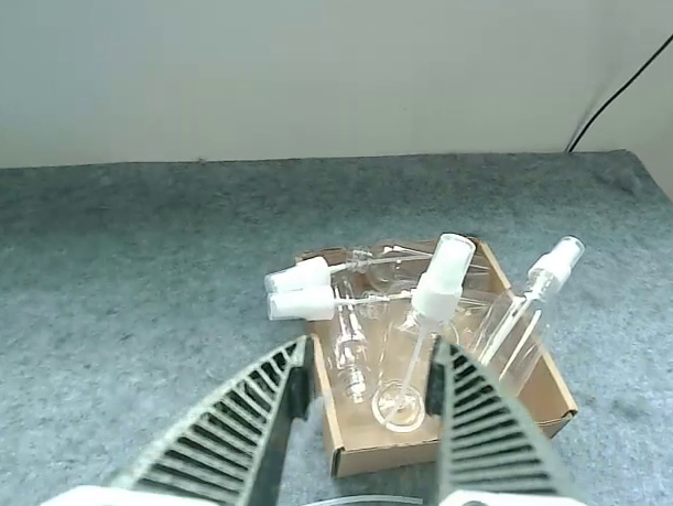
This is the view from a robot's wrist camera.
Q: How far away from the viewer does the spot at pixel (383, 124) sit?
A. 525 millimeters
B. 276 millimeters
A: A
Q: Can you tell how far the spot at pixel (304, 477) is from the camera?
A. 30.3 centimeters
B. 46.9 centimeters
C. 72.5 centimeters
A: A
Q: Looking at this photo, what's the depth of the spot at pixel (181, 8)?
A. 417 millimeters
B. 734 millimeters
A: A
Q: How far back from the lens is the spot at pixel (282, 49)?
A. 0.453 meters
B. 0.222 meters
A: A
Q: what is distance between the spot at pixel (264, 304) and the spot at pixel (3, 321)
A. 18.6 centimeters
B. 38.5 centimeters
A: A
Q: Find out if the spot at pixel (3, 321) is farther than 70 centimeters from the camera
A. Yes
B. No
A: B
